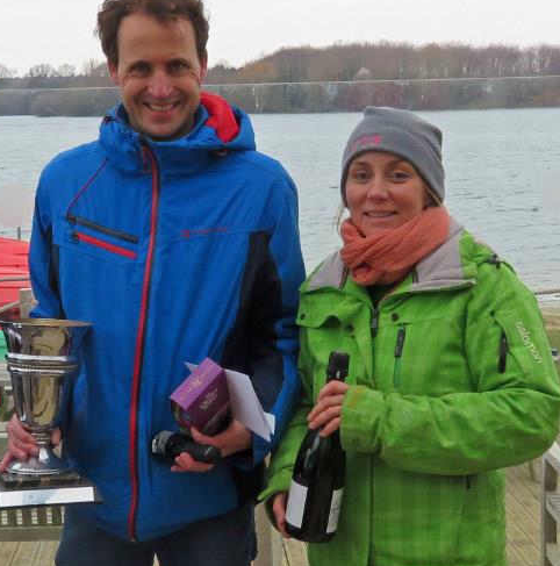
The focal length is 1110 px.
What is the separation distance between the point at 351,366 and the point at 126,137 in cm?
65

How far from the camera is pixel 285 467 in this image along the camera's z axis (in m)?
2.23

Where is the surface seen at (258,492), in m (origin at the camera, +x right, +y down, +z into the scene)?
(-0.05, 0.45, 2.36)

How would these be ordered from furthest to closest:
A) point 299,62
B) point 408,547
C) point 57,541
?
point 57,541, point 299,62, point 408,547

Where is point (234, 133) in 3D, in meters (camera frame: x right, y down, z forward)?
(-0.09, -0.31, 2.30)

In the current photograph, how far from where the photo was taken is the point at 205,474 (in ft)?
7.40

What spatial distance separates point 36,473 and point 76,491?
125 mm

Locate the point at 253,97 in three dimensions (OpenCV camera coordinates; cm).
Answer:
(-9, -63, 374)

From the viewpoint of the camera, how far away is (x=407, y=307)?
212 cm

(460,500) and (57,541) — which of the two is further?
(57,541)

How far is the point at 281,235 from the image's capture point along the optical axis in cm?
227

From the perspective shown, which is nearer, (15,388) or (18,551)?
(15,388)

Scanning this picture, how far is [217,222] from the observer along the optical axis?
7.35ft

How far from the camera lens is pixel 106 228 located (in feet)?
7.38

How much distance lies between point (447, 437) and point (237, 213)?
62 cm

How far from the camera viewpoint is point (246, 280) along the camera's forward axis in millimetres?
2234

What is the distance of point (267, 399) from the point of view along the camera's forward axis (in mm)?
2232

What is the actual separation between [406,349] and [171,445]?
0.50m

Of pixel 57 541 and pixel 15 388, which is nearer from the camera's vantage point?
pixel 15 388

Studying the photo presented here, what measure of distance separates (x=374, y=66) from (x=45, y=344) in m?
1.88

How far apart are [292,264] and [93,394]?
49cm

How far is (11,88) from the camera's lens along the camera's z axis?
3707mm

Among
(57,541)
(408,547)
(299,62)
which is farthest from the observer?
(57,541)
